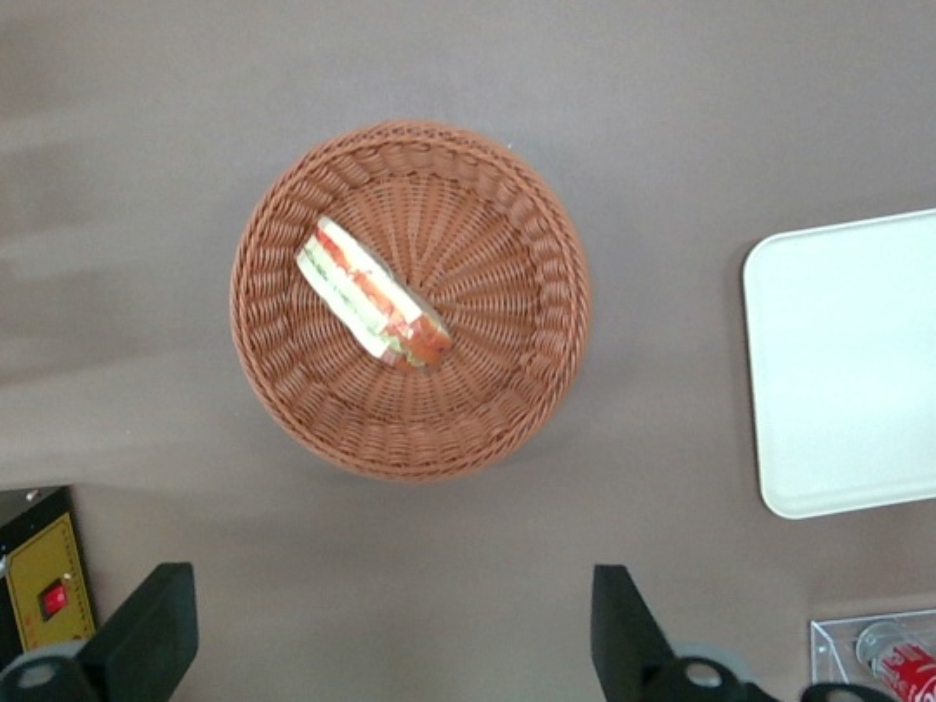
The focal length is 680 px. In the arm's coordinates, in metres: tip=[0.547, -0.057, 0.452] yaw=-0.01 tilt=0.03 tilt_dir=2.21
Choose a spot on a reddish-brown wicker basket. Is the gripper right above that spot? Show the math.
Reddish-brown wicker basket: pixel (454, 211)
Where the gripper would land: (437, 359)
Offset right in the image: about 0.012 m
Offset up in the image: about 0.116 m
Image right, in the arm's axes = (cos(yaw), sin(yaw)) = (cos(-0.01), sin(-0.01)) = (1.000, -0.010)
Image up, in the arm's axes = (-sin(yaw), cos(yaw)) = (0.010, 1.000)
Move = offset right * image right + offset up * image up = 0.012 * (1.000, -0.010) + 0.116 * (0.010, 1.000) = (0.013, 0.116) m
Goal = tip + move = (0.547, -0.057) + (0.013, 0.116) = (0.560, 0.059) m
Length of the move = sqrt(0.013^2 + 0.116^2) = 0.117 m
Lined up (within 0.02 m)? 0.117 >= 0.02, so no
